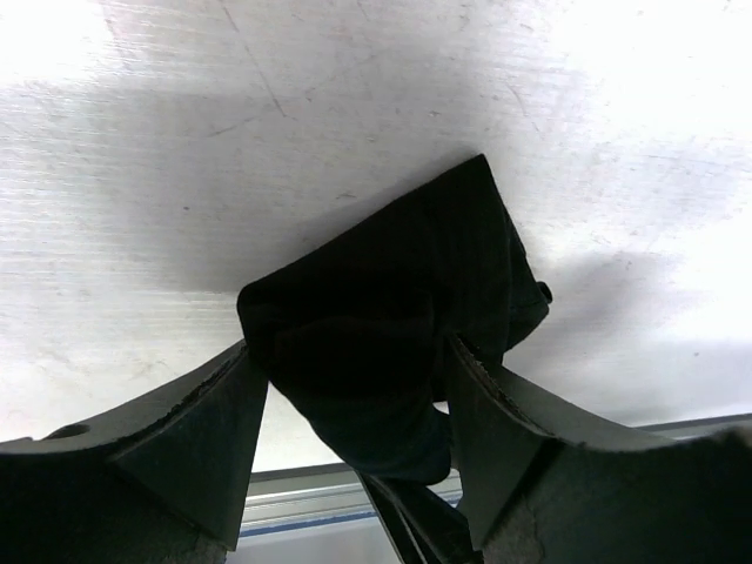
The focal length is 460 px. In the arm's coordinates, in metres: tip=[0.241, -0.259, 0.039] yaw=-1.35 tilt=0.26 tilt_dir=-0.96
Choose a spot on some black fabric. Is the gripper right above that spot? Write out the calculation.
Black fabric: at (348, 326)
Going straight down, the gripper lands at: (358, 340)
Gap right in the picture ≈ -0.003 m
Gap up in the picture ≈ 0.014 m
Picture right, in the arm's axes = (cos(yaw), sin(yaw)) = (cos(-1.35), sin(-1.35)) = (0.219, -0.976)
Picture up, in the arm's axes = (-sin(yaw), cos(yaw)) = (0.976, 0.219)
Move = gap right * picture right + gap up * picture up = -0.003 * (0.219, -0.976) + 0.014 * (0.976, 0.219) = (0.013, 0.006) m
New position = tip + move = (0.241, -0.259) + (0.013, 0.006) = (0.254, -0.253) m
Distance to move = sqrt(0.013^2 + 0.006^2) = 0.014 m
Lined up (within 0.02 m)? 0.014 < 0.02, so yes
